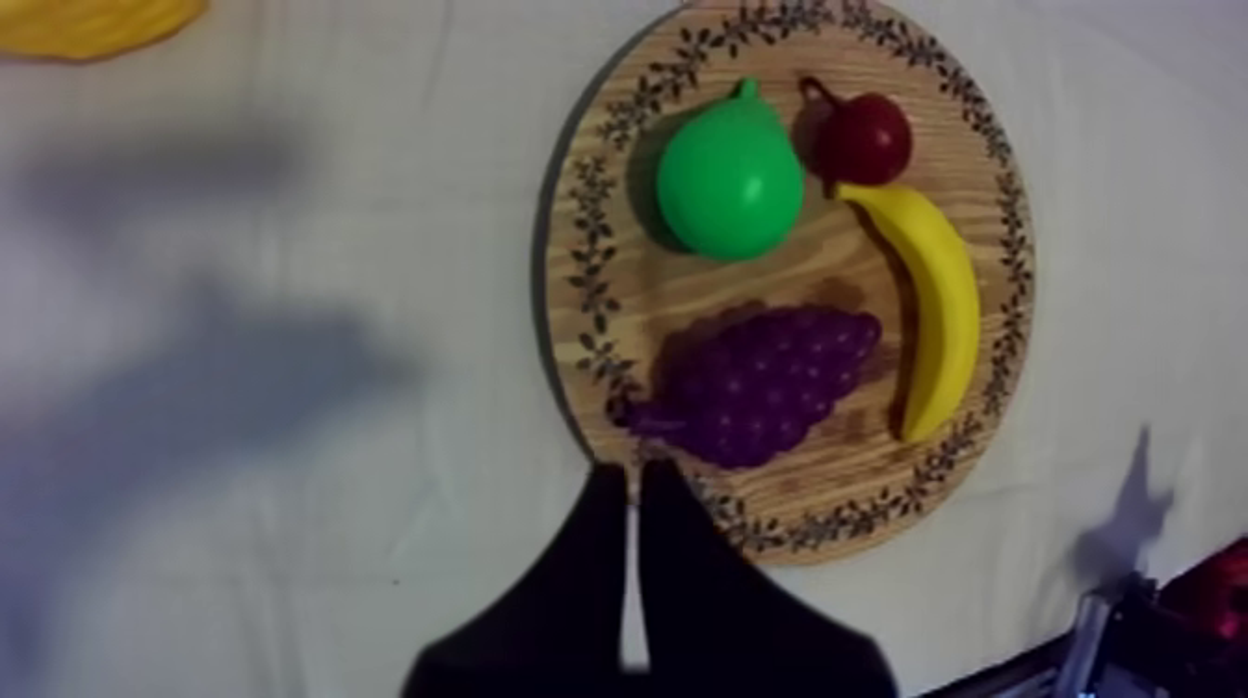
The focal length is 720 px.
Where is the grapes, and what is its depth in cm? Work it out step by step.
Pixel: (762, 381)
Edge pixels: (732, 321), (800, 440)
Span in pixels = √((800 - 732)² + (440 - 321)²) = 137 px
Physical span ≈ 6.8 cm
Distance = focal length × physical span / span in pixels = 720 × 6.8 / 137 = 35.7 cm
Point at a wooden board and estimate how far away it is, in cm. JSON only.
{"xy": [858, 455], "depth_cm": 40.6}
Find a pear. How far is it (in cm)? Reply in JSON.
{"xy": [730, 182], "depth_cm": 31.3}
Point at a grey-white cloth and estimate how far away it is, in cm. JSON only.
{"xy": [372, 223], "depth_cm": 31.7}
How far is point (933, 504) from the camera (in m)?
0.419
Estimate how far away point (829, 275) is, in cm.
39.2
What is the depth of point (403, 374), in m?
0.327
